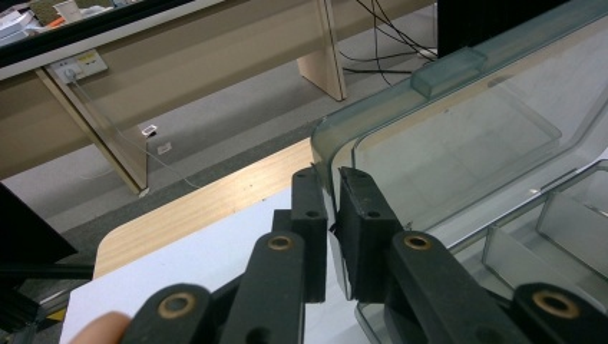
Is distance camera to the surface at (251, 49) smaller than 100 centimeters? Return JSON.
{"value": false}

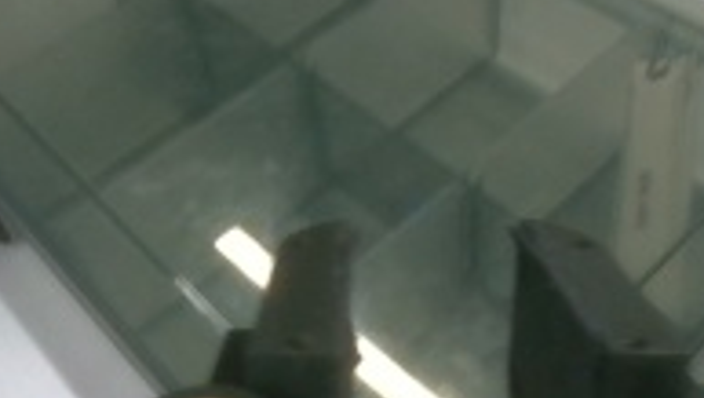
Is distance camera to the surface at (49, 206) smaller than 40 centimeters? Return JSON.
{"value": true}

